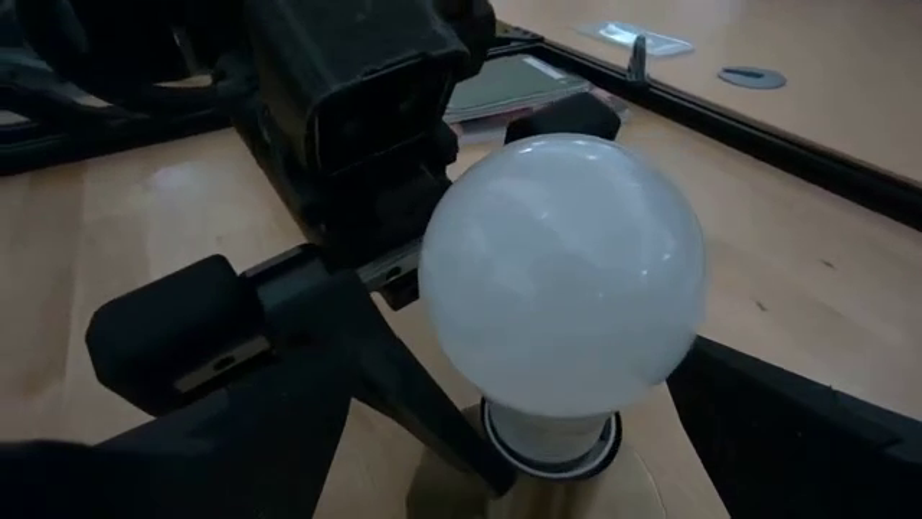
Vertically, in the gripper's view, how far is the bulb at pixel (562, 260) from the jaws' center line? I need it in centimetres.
2.8 cm up
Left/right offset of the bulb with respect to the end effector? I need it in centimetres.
0.6 cm to the right
